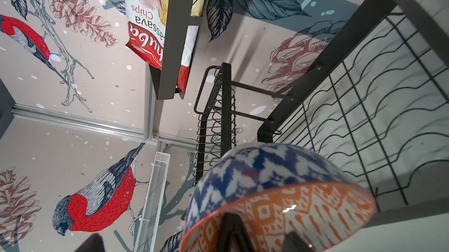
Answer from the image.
Straight-line from the fingertips, is the bowl at pixel (x=268, y=185) at most 10 cm away? Reply YES or NO. YES
When the bowl at pixel (x=268, y=185) is moved to the rack at pixel (x=382, y=119), does it go right or left in the photo? right
The bowl at pixel (x=268, y=185) remains still. In the picture, must the rack at pixel (x=382, y=119) travel down or up to get to it? down
Quick one: is the bowl at pixel (x=268, y=185) closer to the lens than the rack at pixel (x=382, y=119), or farther? closer
